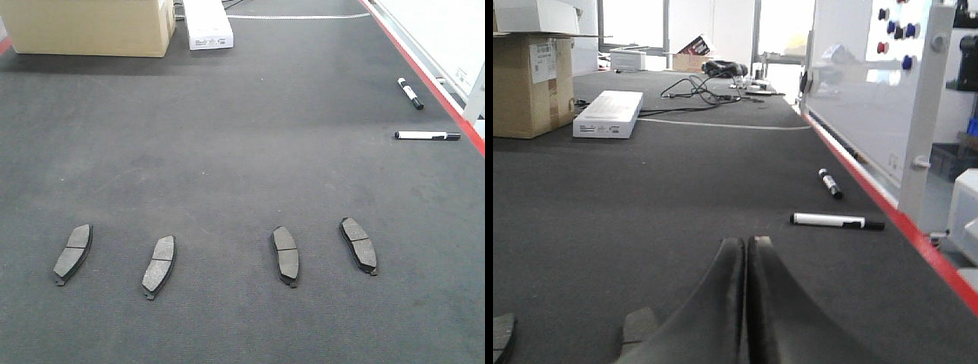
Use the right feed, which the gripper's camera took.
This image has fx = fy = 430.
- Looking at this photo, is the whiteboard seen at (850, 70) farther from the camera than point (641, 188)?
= Yes
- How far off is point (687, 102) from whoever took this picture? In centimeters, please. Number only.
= 185.5
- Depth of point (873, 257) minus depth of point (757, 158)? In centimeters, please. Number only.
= -45.6
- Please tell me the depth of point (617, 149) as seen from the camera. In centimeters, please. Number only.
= 104.5
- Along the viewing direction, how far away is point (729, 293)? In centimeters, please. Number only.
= 8.9
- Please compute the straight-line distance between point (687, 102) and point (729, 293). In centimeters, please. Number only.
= 181.6
